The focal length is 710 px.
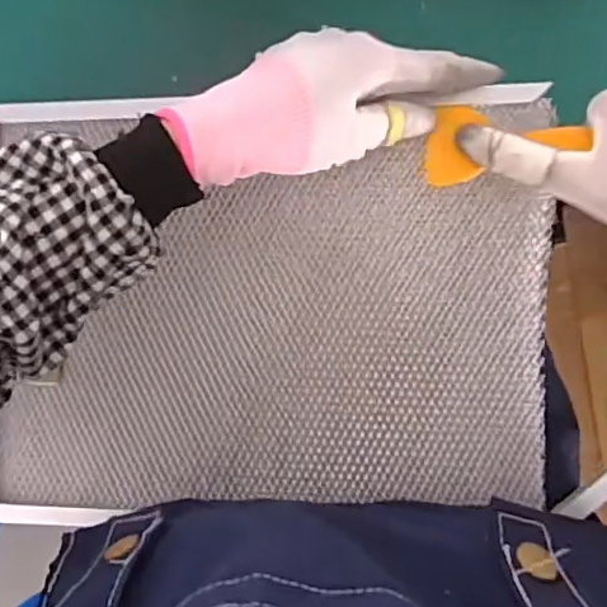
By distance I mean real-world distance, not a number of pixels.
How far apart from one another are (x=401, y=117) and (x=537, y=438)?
0.655 feet

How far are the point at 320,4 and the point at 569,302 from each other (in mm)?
563

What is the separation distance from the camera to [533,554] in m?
0.276

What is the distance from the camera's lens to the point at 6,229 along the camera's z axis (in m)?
0.300

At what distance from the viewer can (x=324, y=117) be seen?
0.355m

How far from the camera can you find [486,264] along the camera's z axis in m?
0.425

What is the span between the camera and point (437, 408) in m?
0.445

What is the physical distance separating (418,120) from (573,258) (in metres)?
0.553

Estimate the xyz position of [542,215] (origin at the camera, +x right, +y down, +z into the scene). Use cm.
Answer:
(13.3, -5.1, 40.3)

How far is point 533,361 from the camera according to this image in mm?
419

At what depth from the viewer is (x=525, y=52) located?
18.35 inches

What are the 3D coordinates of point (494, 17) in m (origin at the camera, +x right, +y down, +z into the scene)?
(0.123, -0.187, 0.459)

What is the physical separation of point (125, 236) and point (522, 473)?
267 mm

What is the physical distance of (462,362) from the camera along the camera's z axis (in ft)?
1.437

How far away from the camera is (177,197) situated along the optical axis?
14.05 inches

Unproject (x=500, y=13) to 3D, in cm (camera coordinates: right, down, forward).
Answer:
(12.6, -18.9, 45.8)

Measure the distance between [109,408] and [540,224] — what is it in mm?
285
